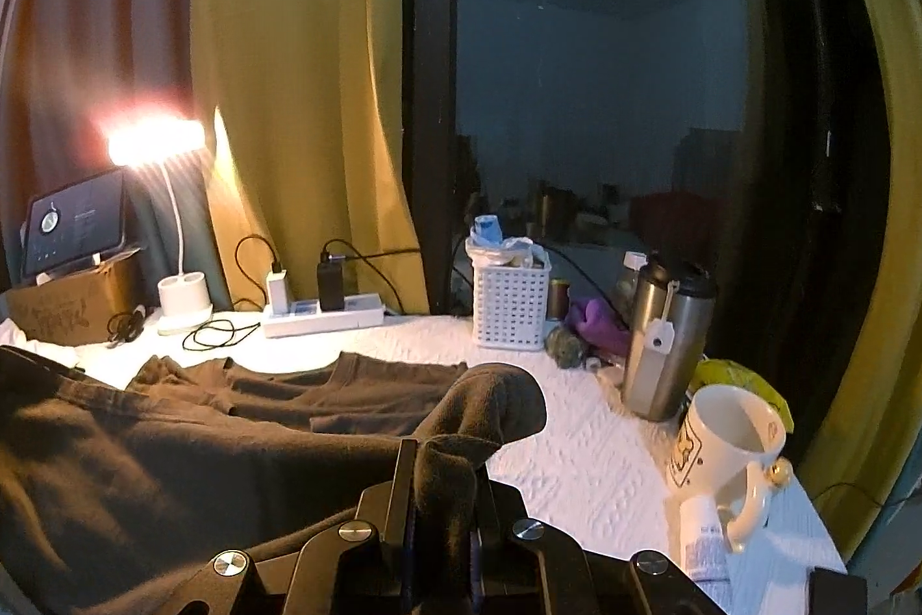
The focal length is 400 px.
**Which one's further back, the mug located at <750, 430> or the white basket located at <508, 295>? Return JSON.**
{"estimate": "white basket"}

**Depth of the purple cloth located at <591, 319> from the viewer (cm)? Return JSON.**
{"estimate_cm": 47.5}

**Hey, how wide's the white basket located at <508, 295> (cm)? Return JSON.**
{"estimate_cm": 9.2}

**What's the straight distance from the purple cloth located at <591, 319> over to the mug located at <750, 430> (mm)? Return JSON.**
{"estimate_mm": 241}

